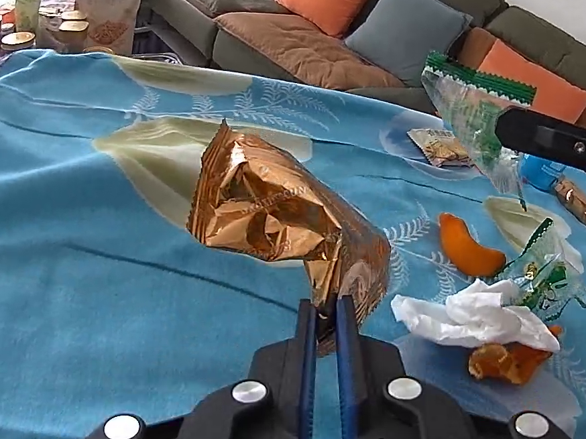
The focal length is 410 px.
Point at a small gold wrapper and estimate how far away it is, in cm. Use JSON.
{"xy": [583, 208], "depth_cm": 43.9}
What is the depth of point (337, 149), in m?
0.343
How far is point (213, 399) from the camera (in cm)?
7.7
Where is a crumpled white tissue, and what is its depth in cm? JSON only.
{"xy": [473, 319], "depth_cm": 21.1}
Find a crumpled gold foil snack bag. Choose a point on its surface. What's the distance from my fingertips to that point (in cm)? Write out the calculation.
Where the fingertips would meet: pixel (323, 310), depth ≈ 13.1 cm
Crumpled gold foil snack bag: pixel (275, 212), depth ≈ 13.3 cm
Ahead = object depth − fingertip depth = 13.3 − 13.1 = 0.2 cm
Right of the fingertips ≈ -1.6 cm
Down from the fingertips ≈ -3.2 cm
Straight-line distance = √(ahead² + right² + down²) = √(0.2² + (-1.6)² + (-3.2)²) = 3.6 cm
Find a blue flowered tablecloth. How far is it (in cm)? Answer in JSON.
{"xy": [17, 281], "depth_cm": 15.4}
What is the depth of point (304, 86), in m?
0.381
